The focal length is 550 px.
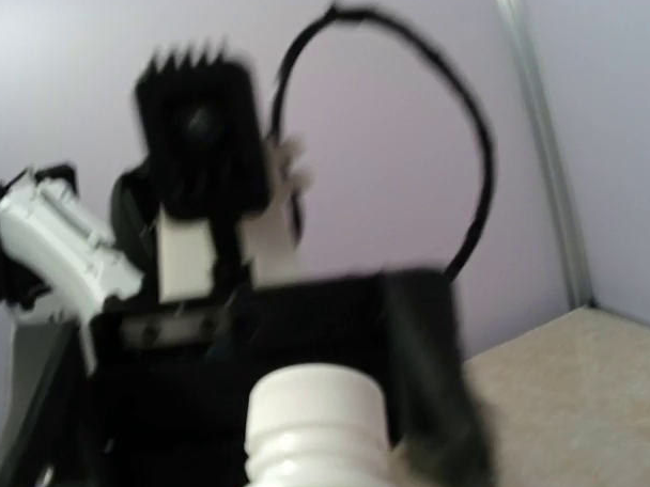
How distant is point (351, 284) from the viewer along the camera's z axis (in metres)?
0.167

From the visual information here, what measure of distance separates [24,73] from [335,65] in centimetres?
44.3

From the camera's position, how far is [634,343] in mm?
724

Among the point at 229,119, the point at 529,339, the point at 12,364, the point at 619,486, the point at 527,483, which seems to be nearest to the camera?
the point at 12,364

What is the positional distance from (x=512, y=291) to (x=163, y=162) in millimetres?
864

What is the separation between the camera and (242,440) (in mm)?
166

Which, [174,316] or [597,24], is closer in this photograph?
[174,316]

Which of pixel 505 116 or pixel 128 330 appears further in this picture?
pixel 505 116

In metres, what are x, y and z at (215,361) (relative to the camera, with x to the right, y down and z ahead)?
(-0.034, 0.037, 0.167)

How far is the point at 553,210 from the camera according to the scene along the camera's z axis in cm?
91.8

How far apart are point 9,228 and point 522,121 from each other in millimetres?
796

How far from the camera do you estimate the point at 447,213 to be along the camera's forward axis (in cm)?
86.8

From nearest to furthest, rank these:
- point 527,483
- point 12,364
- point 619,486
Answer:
1. point 12,364
2. point 619,486
3. point 527,483

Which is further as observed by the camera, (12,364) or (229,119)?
(229,119)

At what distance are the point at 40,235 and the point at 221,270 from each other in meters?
0.238

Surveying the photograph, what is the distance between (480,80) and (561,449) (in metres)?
0.580

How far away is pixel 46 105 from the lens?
679 mm

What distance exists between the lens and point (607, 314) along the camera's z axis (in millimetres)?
837

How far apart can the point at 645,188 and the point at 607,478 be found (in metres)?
0.434

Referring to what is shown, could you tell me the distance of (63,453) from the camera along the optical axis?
143 millimetres

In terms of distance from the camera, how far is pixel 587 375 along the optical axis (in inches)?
27.13

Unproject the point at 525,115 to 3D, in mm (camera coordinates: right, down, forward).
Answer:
(344, -218, 892)

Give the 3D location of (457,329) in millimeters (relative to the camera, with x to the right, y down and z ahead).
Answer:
(34, 22, 136)
